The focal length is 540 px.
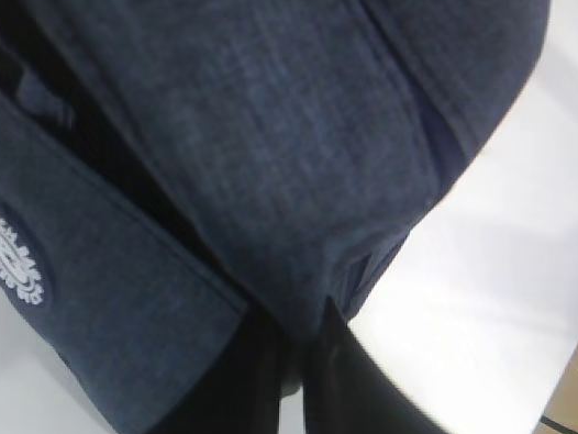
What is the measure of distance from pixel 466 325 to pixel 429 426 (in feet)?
0.814

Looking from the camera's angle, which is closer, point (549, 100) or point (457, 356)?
point (457, 356)

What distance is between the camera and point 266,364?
0.090 meters

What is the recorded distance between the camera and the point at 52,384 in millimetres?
205

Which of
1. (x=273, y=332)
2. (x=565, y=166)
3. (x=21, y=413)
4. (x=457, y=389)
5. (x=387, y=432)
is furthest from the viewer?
(x=565, y=166)

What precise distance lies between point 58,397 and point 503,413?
223 mm

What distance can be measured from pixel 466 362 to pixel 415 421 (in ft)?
0.788

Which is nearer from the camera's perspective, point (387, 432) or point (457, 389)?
point (387, 432)

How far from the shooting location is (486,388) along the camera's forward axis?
0.297 meters

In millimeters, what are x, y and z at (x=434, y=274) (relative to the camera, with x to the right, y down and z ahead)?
(83, 32, 312)

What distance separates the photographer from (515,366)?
12.28 inches

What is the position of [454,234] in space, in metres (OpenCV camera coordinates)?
(0.100, 0.011, 0.331)

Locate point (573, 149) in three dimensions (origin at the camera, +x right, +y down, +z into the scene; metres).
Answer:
(0.215, -0.051, 0.413)

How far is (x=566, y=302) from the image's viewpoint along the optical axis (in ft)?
1.135

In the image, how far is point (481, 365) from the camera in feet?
0.988

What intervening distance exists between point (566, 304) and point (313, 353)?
0.304m

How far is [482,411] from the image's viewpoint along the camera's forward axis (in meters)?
0.291

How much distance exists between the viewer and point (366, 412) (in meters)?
0.076

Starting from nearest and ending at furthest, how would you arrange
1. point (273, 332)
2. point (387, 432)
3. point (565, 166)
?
1. point (387, 432)
2. point (273, 332)
3. point (565, 166)

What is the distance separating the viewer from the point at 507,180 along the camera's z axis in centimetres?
37.0

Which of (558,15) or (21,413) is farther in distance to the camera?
(558,15)

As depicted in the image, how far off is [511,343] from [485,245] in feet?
0.193

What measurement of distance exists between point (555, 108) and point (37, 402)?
0.408 m
